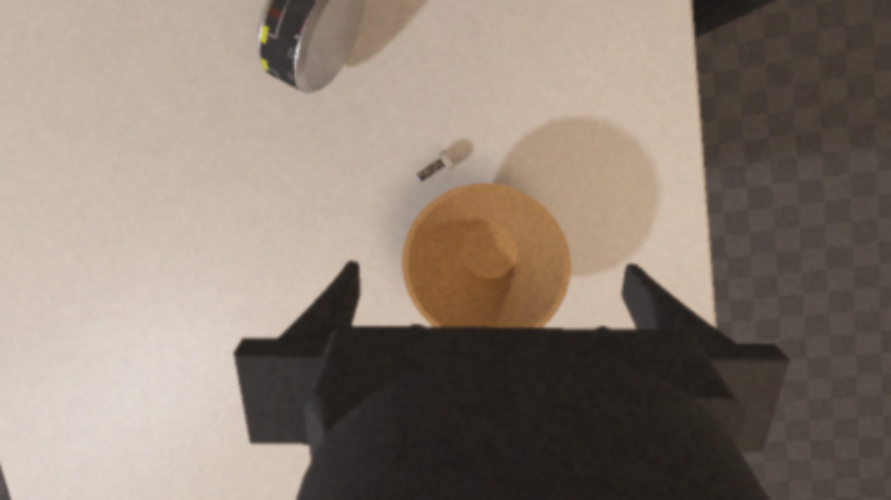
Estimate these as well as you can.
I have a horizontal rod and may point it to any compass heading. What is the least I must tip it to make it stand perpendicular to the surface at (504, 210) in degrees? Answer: 33 deg
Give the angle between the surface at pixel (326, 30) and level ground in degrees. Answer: 90 deg
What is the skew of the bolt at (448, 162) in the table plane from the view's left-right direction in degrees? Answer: 32 deg
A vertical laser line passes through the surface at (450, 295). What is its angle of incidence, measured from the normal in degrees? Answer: 57 deg
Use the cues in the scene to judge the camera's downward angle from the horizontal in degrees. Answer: 74 deg
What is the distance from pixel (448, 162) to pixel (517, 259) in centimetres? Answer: 9.0 centimetres
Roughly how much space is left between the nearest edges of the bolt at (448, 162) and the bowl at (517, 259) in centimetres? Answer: 3.4 centimetres
